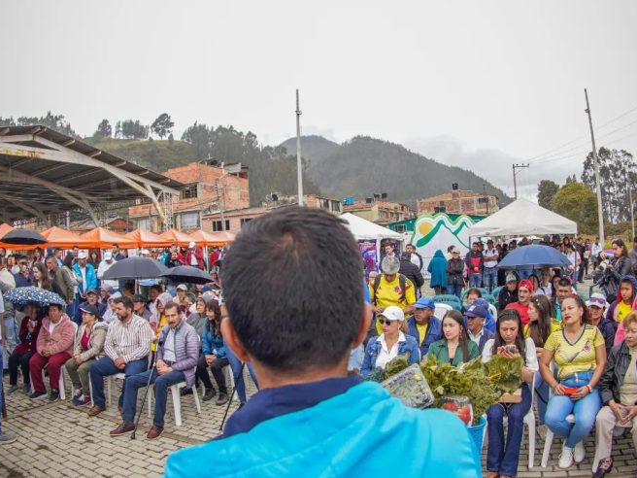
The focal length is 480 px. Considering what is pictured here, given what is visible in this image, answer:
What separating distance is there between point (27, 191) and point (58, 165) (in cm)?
524

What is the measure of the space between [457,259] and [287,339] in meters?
11.2

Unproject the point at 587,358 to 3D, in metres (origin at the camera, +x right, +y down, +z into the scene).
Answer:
(2.60, 1.15, 4.58)

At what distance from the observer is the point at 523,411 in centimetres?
430

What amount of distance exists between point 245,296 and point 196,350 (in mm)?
5514

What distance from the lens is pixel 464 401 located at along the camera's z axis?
3015mm

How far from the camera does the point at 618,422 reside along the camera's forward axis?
4.25 meters

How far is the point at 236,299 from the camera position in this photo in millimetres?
1048

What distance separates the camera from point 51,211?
2571 cm

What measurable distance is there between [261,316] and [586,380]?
457 centimetres

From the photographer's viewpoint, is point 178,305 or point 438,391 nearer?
point 438,391

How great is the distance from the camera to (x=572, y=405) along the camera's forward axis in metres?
4.50

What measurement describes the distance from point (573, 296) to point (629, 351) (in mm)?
678

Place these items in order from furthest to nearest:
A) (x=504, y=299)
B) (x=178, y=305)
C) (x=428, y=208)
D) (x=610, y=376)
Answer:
(x=428, y=208) → (x=504, y=299) → (x=178, y=305) → (x=610, y=376)

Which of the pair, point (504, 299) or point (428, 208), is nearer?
point (504, 299)

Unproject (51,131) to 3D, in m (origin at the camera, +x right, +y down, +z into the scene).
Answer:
(-8.13, -3.27, 14.69)

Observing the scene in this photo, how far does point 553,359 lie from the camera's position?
15.8 ft

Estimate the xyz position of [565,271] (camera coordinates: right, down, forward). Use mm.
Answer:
(5667, 746, 10897)

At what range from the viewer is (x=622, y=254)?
8780mm

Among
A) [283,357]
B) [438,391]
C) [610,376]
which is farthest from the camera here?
[610,376]

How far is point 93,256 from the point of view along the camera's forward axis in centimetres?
1612

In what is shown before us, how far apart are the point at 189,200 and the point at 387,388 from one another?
47.5 m

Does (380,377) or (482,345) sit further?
(482,345)
